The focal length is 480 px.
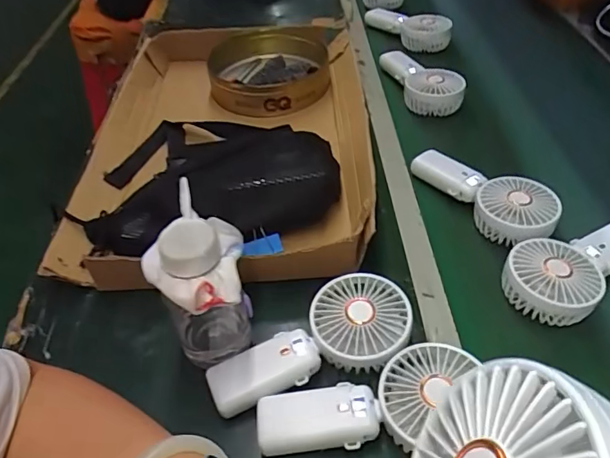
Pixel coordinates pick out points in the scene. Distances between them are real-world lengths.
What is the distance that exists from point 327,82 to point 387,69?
4.49 inches

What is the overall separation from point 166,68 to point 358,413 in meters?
0.617

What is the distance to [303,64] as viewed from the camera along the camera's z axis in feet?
2.387

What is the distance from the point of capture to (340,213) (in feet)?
1.861

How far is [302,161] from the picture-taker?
1.809 feet

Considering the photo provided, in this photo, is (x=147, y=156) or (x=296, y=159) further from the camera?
(x=147, y=156)

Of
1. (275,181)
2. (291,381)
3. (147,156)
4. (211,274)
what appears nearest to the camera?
(211,274)

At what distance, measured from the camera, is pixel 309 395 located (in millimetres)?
391

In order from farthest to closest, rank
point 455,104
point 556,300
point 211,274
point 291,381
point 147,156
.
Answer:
1. point 455,104
2. point 147,156
3. point 556,300
4. point 291,381
5. point 211,274

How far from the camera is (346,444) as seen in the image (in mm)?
368

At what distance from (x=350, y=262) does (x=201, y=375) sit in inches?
6.93

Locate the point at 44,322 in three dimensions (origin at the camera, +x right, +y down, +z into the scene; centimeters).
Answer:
(-25.9, 9.3, 48.0)

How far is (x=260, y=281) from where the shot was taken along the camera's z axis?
19.54 inches

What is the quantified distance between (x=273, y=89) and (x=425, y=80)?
0.236m

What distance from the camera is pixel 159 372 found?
1.465 ft

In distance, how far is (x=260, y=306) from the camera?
499mm

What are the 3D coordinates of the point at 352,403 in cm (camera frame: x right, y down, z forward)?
(3.8, 13.8, 38.1)

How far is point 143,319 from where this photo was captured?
47.0 centimetres

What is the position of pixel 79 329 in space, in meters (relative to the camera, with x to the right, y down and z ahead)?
(-0.218, 0.097, 0.467)

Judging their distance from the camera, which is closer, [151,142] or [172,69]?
[151,142]

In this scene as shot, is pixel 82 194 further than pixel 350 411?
Yes

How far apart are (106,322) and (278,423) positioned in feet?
0.671

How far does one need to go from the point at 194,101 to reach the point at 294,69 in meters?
0.159
